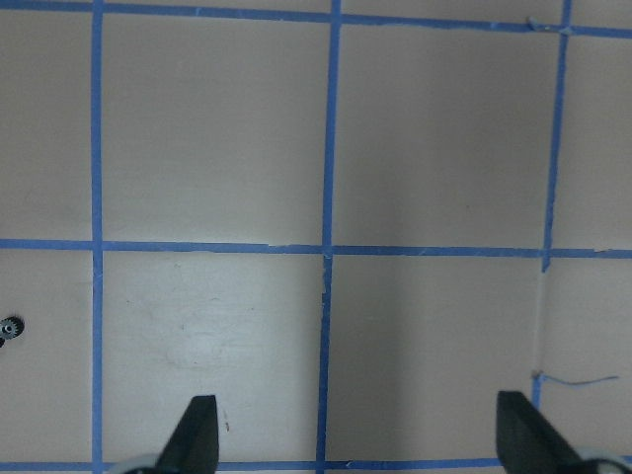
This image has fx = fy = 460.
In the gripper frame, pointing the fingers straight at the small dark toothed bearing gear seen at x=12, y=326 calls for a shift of 33 cm left and 7 cm down.
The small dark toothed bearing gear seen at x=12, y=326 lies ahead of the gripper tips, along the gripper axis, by 30 cm.
